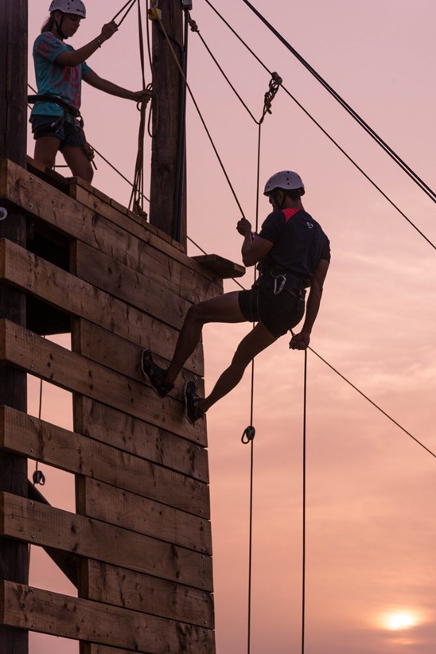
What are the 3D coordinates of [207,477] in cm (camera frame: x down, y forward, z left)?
(123, 1094, 9)

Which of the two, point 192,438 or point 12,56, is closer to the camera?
point 12,56

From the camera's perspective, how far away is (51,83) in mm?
10474

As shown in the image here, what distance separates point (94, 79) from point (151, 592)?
13.8 feet

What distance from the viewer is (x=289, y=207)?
10.6 m

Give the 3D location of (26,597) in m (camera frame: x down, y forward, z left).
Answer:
(1.66, 8.19, 1.17)

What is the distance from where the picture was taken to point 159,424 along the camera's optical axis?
34.0 feet

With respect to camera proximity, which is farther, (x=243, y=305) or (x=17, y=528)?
(x=243, y=305)

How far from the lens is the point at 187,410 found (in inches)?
425

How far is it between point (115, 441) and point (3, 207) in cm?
193

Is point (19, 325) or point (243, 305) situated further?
point (243, 305)

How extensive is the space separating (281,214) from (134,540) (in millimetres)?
2767

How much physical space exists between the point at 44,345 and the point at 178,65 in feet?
12.4

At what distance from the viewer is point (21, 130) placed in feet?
29.9

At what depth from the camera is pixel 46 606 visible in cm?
837

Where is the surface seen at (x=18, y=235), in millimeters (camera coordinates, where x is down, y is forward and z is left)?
(-610, 8930, 1334)

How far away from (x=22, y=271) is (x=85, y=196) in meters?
1.19

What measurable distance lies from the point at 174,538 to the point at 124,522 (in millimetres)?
767

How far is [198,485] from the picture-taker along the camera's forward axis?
10769 millimetres

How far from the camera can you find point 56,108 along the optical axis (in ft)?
34.3

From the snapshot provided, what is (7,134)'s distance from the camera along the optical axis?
902 centimetres
